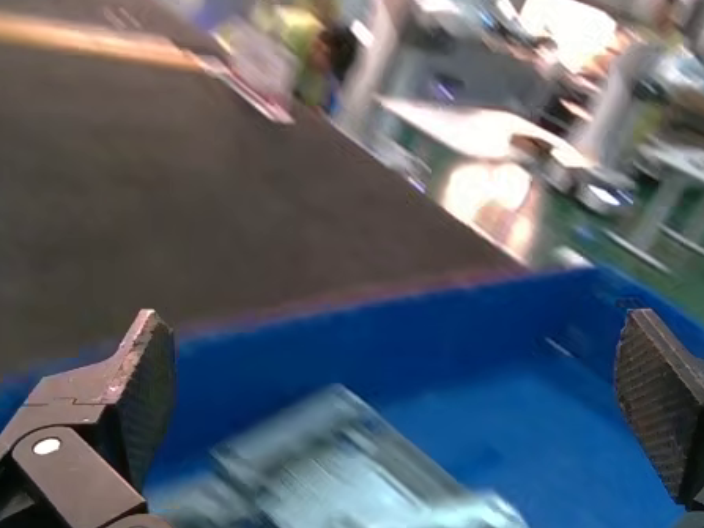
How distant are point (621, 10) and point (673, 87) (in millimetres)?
1114

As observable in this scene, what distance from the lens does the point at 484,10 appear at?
9.140ft

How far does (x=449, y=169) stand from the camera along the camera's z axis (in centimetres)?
290.7

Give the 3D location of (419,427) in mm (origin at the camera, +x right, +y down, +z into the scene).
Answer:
(46, 111, 463)

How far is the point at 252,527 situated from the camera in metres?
0.362

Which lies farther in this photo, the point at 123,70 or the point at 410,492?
the point at 123,70

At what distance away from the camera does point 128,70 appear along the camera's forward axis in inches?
40.04

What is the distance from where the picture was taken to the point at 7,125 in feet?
2.431

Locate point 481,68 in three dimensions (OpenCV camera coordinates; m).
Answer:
(0.655, -0.991, 3.534)

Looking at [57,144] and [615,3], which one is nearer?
[57,144]

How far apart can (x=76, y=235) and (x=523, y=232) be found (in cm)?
318.9

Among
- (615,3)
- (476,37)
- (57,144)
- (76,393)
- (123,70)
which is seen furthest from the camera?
(615,3)

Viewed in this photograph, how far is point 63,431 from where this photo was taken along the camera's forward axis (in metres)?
0.102

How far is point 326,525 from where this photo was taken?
1.183 ft

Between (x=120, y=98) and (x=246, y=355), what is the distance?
2.104ft

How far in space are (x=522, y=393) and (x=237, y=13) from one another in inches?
138.92

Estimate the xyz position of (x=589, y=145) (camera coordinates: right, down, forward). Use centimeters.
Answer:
(126.7, -62.7, 369.2)

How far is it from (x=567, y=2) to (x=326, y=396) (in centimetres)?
477.8

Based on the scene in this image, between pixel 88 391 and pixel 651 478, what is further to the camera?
pixel 651 478

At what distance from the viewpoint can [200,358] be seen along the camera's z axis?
0.362 metres

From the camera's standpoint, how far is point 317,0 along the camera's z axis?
3.658 m

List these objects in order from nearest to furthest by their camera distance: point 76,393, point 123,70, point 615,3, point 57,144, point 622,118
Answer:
1. point 76,393
2. point 57,144
3. point 123,70
4. point 622,118
5. point 615,3

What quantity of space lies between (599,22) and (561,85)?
882mm
